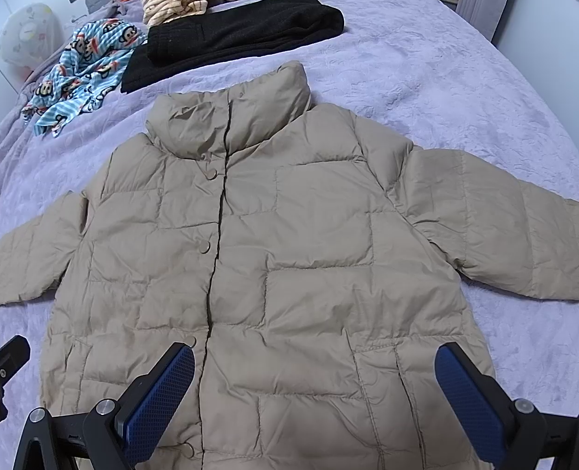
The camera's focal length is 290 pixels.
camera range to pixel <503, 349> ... 8.4 inches
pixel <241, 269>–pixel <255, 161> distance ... 5.5 inches
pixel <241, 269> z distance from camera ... 10.4 inches
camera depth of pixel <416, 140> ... 13.2 inches
